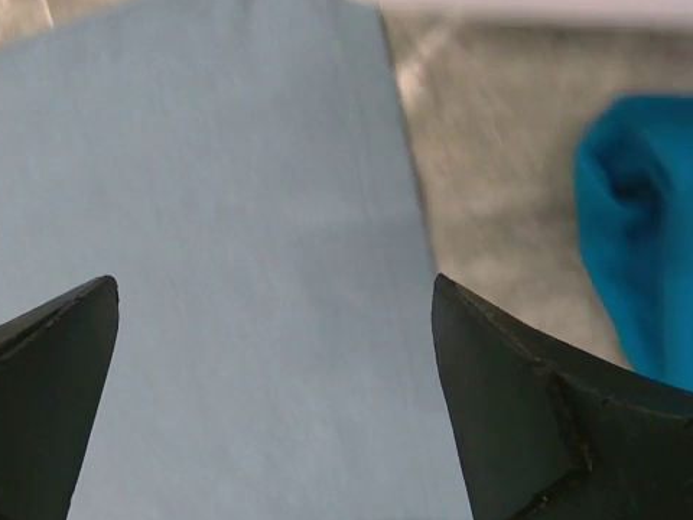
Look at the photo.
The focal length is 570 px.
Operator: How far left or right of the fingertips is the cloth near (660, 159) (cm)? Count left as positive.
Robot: -12.7
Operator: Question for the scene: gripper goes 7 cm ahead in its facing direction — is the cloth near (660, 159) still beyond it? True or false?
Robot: False.
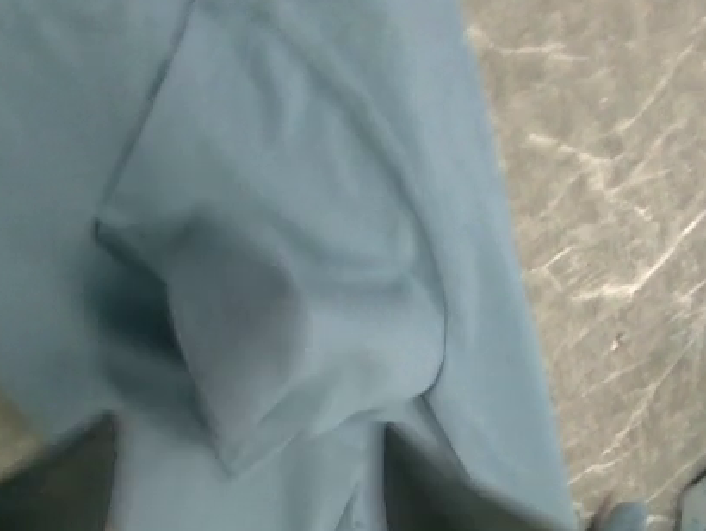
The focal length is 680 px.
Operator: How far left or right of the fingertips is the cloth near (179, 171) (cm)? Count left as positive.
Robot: +3.3
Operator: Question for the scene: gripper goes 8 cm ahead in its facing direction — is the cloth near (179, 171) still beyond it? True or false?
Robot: True.
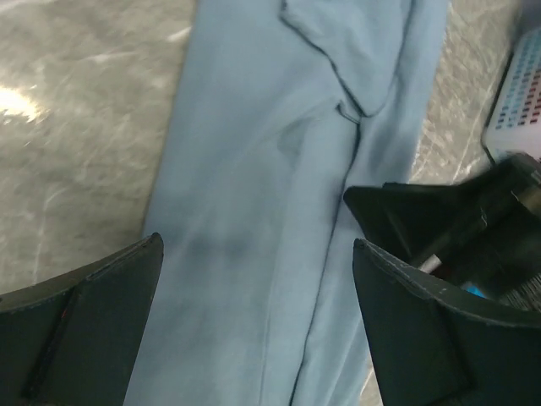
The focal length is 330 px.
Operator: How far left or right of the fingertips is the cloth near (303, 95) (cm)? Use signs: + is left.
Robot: -3.0
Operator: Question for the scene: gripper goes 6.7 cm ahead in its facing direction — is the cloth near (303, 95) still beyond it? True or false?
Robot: True.
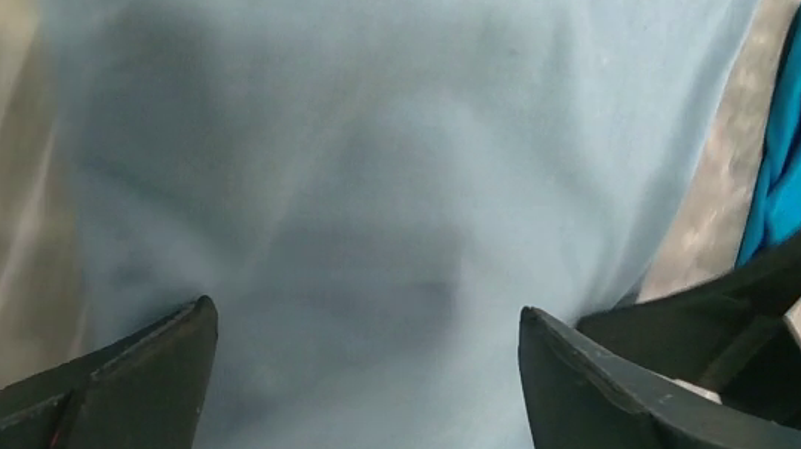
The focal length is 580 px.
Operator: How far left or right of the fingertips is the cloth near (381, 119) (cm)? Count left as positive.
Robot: -0.3
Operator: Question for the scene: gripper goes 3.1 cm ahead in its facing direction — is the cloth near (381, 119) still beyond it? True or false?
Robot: True.
